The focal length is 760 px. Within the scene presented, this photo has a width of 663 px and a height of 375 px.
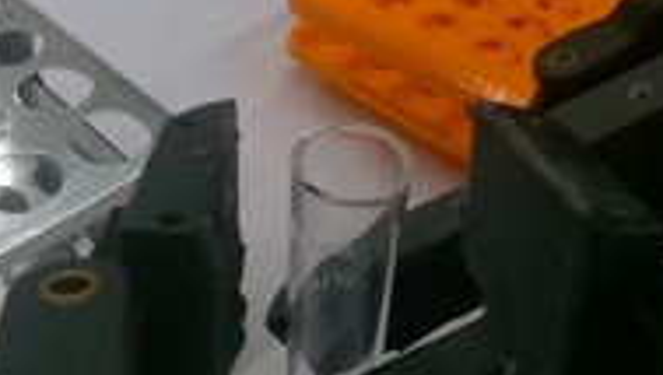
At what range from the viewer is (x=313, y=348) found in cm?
12.1

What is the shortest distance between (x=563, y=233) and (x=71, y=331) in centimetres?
4.7

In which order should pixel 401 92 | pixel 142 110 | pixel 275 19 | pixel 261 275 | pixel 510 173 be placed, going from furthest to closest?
pixel 275 19
pixel 401 92
pixel 261 275
pixel 142 110
pixel 510 173

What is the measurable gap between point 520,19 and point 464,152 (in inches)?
2.16

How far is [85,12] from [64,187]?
19.8 cm

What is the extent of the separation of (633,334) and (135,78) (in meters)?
0.265

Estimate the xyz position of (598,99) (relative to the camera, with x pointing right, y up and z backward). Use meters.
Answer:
(0.044, 0.015, -0.130)

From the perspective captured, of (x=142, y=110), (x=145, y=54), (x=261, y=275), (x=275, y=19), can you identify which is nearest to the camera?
(x=142, y=110)

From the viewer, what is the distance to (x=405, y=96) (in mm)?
287

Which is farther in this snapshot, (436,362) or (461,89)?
(461,89)

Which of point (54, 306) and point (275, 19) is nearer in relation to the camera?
point (54, 306)

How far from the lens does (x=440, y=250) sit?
0.451 feet

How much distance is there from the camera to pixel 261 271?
24.8cm

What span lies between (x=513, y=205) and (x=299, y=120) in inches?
8.52

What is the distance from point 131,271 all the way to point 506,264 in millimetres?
42

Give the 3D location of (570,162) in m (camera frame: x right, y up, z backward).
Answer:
(0.025, 0.003, -0.083)

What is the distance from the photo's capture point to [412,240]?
0.455 feet

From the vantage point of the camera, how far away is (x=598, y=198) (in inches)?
2.96

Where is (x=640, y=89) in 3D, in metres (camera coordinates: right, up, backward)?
(0.050, 0.016, -0.128)

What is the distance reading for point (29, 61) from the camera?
194 millimetres

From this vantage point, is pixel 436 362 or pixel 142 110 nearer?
pixel 436 362

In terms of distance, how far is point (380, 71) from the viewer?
29.7 cm

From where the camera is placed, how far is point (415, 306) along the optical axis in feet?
0.462
